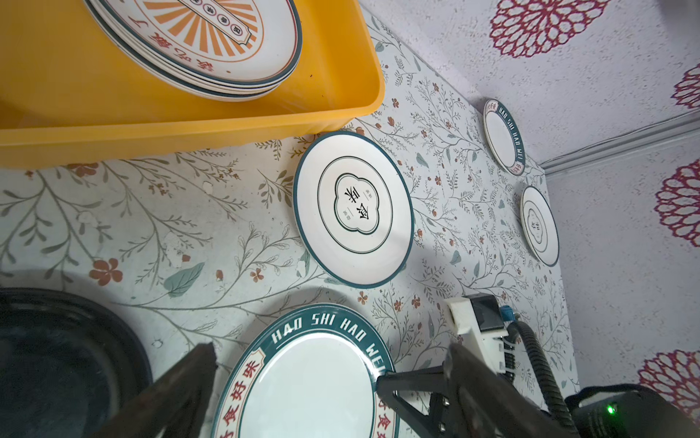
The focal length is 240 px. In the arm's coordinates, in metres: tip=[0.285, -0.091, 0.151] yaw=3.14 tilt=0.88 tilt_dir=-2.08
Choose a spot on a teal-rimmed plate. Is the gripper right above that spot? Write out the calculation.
Teal-rimmed plate: at (353, 212)
Going straight down, the gripper lands at: (242, 320)
Gap right in the picture ≈ 0.123 m
Gap up in the picture ≈ 0.110 m
Picture right, in the arm's axes = (cos(yaw), sin(yaw)) = (cos(3.14), sin(3.14)) = (-1.000, 0.002)
Picture up, in the arm's axes = (-sin(yaw), cos(yaw)) = (-0.002, -1.000)
Move = gap right × picture right + gap up × picture up = 0.123 × (-1.000, 0.002) + 0.110 × (-0.002, -1.000) = (-0.123, -0.110) m
New position = tip + move = (0.285, -0.091) + (-0.123, -0.110) = (0.162, -0.201) m
Length of the move = √((-0.123)² + (-0.110)²) = 0.165 m
Lined up (within 0.02 m)? 0.165 ≥ 0.02, so no
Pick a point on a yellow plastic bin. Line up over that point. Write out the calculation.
Yellow plastic bin: at (86, 108)
Going straight down, the gripper lands at: (242, 320)
Gap right in the picture ≈ -0.130 m
Gap up in the picture ≈ 0.151 m
Picture right, in the arm's axes = (cos(yaw), sin(yaw)) = (cos(3.14), sin(3.14)) = (-1.000, 0.002)
Picture up, in the arm's axes = (-sin(yaw), cos(yaw)) = (-0.002, -1.000)
Move = gap right × picture right + gap up × picture up = -0.130 × (-1.000, 0.002) + 0.151 × (-0.002, -1.000) = (0.130, -0.151) m
New position = tip + move = (0.285, -0.091) + (0.130, -0.151) = (0.415, -0.242) m
Length of the move = √(0.130² + (-0.151)²) = 0.199 m
Lined up already (within 0.02 m)? 0.199 ≥ 0.02, so no
